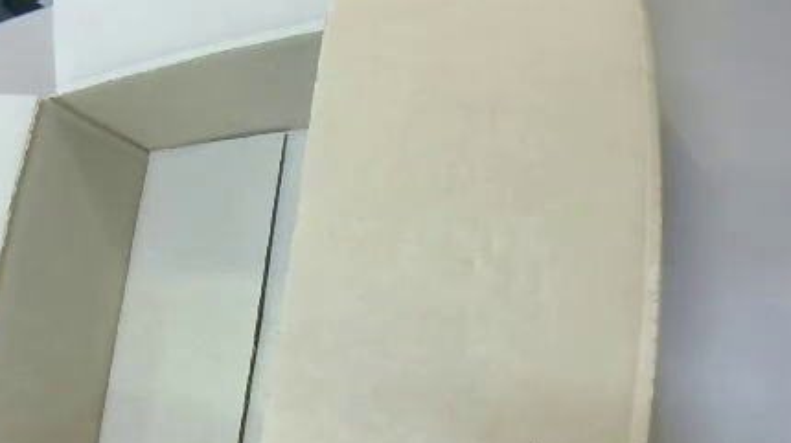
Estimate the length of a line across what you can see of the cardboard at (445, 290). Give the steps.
Actual span ≈ 12.1 cm
Edges: (289, 266), (655, 323)
Span in pixels = √((655 - 289)² + (323 - 266)²) = 370 px
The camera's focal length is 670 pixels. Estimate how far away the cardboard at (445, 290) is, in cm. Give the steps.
Distance from the camera = focal length · actual span / span in pixels = 670 · 12.1 / 370 = 21.9 cm
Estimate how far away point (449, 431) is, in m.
0.200
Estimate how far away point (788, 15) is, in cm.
27.1
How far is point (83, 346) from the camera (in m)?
0.430
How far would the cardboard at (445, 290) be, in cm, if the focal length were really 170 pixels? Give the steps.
Distance from the camera = focal length · actual span / span in pixels = 170 · 12.1 / 370 = 5.6 cm
